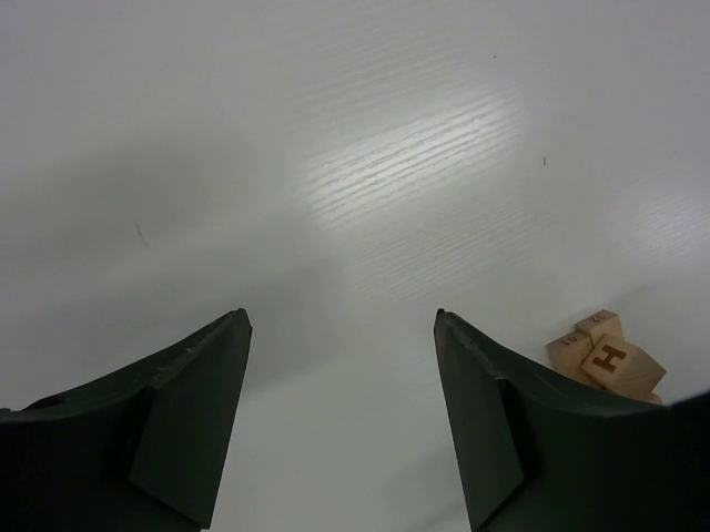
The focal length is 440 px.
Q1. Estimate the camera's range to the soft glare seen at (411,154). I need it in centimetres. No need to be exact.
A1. approximately 26 cm

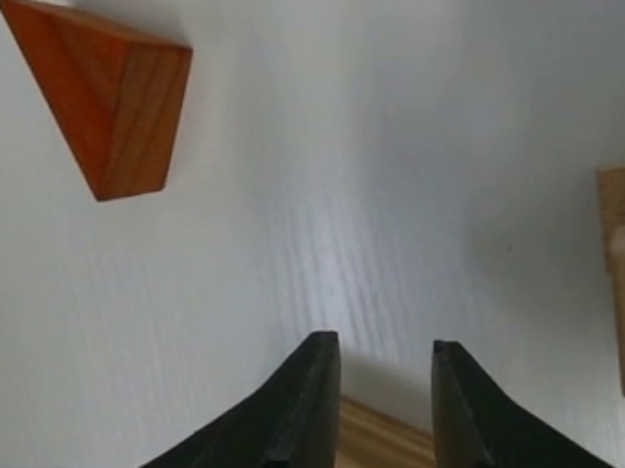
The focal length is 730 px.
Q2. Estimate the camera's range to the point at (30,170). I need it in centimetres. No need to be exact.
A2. approximately 24 cm

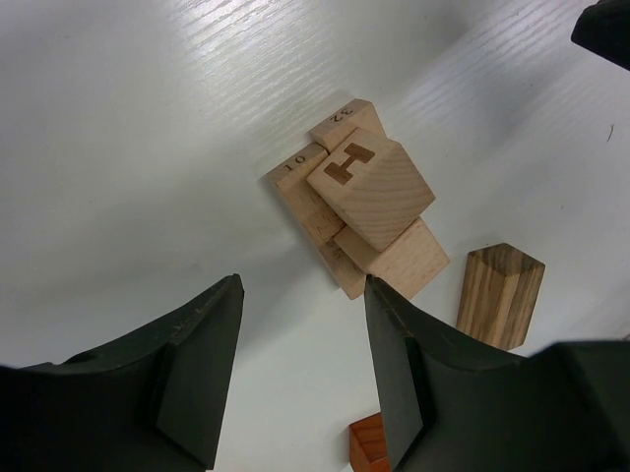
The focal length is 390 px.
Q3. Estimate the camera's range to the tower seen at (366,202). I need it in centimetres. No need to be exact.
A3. approximately 13 cm

